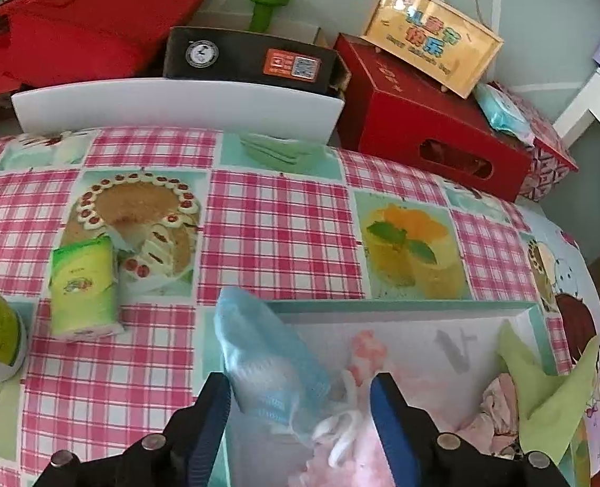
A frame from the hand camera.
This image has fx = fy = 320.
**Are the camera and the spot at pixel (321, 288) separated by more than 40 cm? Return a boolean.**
false

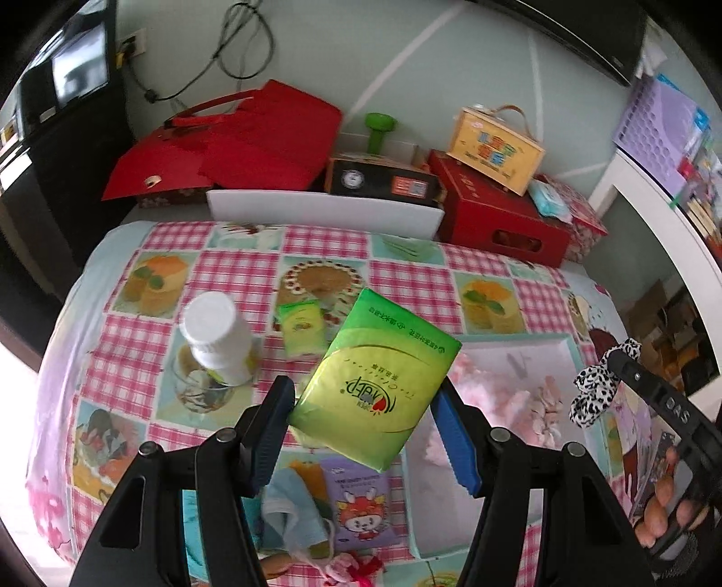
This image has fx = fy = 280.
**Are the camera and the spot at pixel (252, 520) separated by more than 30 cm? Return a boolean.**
false

